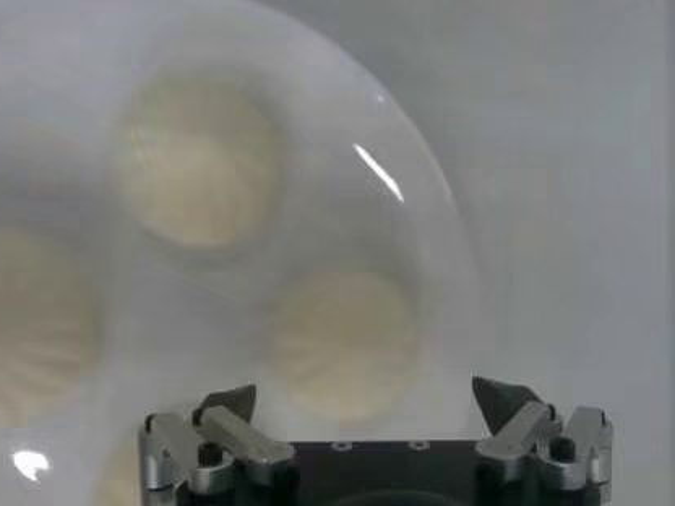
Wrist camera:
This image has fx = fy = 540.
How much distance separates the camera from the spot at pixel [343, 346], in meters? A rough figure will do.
Estimated at 0.30 meters.
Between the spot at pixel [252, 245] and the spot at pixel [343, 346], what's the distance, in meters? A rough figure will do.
I get 0.08 meters.
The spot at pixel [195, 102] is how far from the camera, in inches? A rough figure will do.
Close to 11 inches.
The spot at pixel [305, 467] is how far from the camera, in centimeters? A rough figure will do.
I'd estimate 15 centimeters.
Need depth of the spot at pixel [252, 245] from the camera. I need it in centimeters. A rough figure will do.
That's 28 centimeters.
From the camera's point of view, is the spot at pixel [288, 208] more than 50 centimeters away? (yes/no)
no
